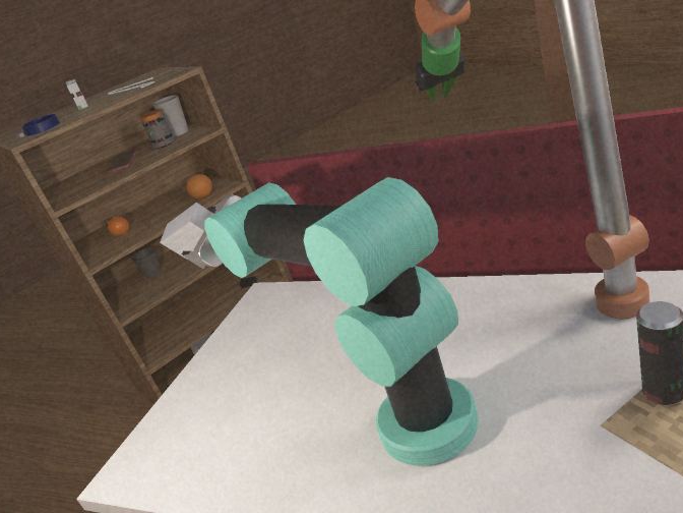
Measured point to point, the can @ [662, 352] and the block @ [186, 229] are 822 mm apart.
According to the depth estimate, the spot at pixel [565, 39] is 804 mm from the camera.
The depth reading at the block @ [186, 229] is 1187 mm.
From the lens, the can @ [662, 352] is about 747 mm away.
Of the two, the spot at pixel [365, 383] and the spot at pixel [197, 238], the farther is the spot at pixel [197, 238].
